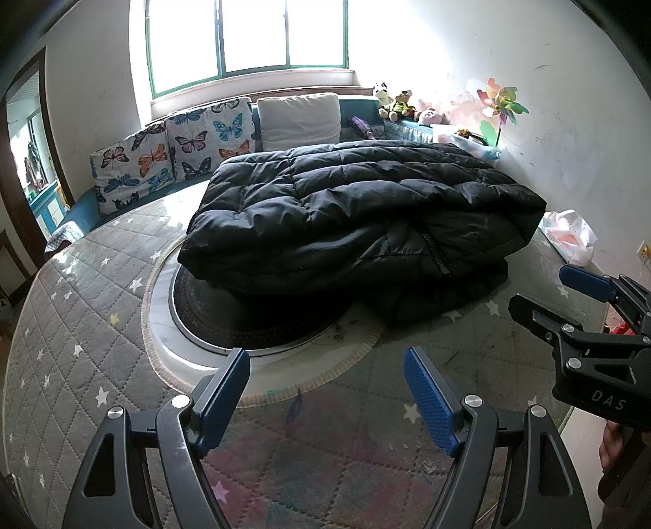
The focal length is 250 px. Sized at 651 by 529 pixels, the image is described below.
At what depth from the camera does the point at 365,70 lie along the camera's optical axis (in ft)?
6.655

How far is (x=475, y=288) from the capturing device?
20.3cm

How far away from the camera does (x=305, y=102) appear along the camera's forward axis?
5.013 ft

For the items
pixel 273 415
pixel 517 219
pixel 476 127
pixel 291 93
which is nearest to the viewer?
pixel 273 415

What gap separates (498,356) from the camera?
6.25 inches

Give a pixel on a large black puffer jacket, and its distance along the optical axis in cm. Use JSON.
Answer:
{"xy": [358, 220], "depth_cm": 17.7}

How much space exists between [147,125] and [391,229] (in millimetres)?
2238

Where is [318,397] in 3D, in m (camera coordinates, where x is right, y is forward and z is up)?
(-0.002, 0.149, -0.077)

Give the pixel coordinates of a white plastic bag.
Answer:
(570, 236)

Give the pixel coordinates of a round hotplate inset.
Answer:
(228,330)

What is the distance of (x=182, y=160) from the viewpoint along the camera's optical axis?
1.420 meters

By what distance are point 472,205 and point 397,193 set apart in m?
0.081

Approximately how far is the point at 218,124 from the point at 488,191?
5.926ft

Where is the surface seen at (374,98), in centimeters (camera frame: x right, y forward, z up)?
(49.4, 184.3, 171.2)

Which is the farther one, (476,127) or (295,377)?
(476,127)

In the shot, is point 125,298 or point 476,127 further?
point 476,127

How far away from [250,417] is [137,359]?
0.385 ft

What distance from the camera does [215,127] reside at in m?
1.392

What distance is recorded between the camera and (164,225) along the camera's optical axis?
31.7 centimetres

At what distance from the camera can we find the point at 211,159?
4.845ft
